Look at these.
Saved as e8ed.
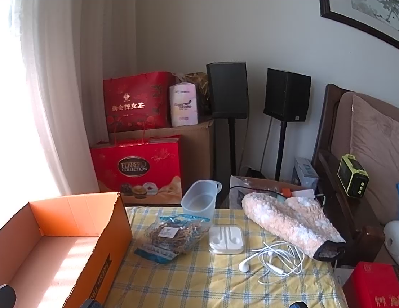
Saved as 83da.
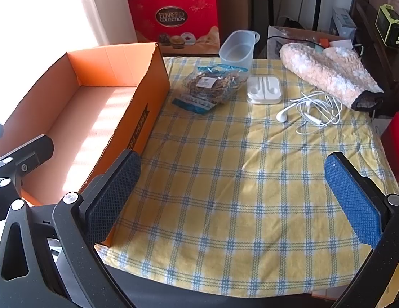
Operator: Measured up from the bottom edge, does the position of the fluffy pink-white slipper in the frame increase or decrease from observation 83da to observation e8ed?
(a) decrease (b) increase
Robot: a
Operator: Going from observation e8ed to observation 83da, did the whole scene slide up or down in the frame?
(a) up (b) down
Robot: a
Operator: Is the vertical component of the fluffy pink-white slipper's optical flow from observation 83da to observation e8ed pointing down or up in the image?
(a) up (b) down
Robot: b
